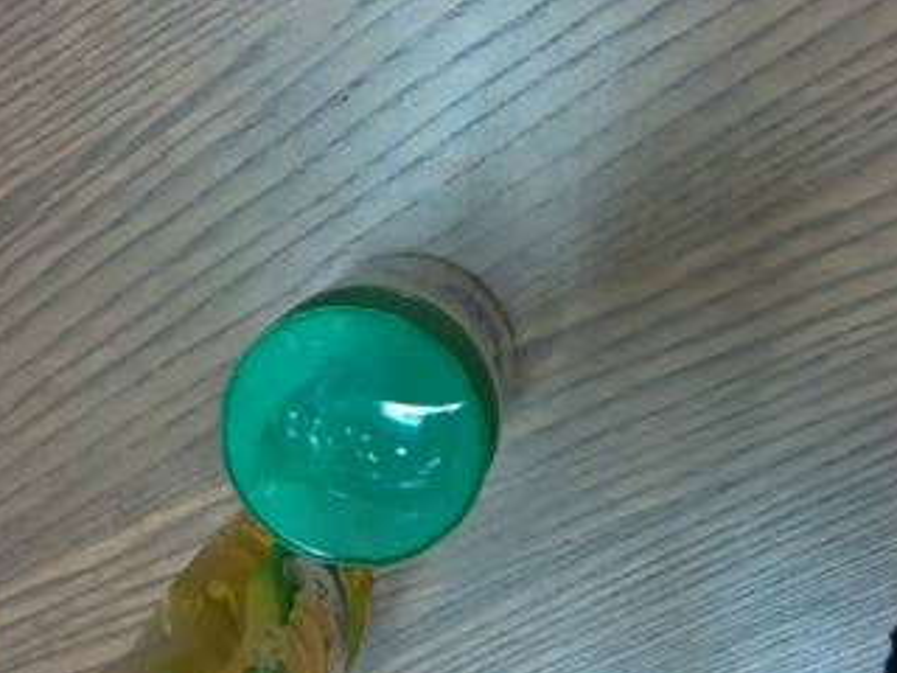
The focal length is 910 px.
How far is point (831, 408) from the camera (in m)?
0.28
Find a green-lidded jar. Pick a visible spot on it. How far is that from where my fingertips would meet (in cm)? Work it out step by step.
Where the fingertips would meet: pixel (452, 652), depth ≈ 9.5 cm
Green-lidded jar: pixel (365, 393), depth ≈ 21.0 cm
Ahead = object depth - fingertip depth = 21.0 - 9.5 = 11.5 cm
Right of the fingertips ≈ -2.0 cm
Down from the fingertips ≈ -1.7 cm
Distance = √(ahead² + right² + down²) = √(11.5² + (-2.0)² + (-1.7)²) = 11.8 cm
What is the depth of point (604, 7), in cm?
26.6
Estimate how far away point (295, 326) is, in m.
0.21
